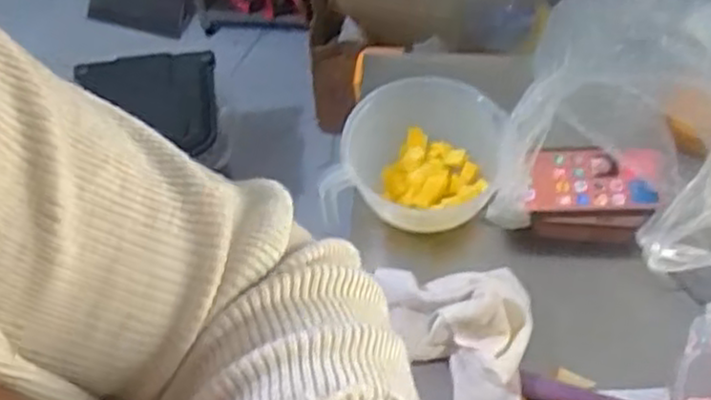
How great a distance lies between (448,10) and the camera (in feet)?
5.588

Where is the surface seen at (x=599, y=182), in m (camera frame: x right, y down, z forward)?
(0.242, -0.017, 0.727)

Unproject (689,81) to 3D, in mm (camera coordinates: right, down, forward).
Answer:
(299, -106, 659)

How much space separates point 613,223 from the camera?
74.0cm

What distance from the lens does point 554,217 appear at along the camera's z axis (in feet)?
2.401

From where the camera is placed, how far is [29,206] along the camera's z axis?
0.832 feet

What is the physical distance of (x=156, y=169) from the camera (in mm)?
300

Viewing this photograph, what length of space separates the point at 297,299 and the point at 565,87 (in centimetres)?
50.8

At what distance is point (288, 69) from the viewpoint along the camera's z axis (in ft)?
6.385

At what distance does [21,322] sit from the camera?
25.9 cm

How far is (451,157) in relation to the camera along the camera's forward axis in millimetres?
772

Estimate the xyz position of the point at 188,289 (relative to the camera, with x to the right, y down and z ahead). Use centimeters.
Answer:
(-6.1, 3.4, 28.3)

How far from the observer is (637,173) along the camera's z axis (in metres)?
0.718

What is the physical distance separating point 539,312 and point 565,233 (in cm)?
8.7

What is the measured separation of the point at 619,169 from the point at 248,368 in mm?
555

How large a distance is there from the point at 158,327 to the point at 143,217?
4.2 centimetres

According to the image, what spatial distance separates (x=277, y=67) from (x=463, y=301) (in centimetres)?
142.5

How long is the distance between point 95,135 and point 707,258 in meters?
0.457
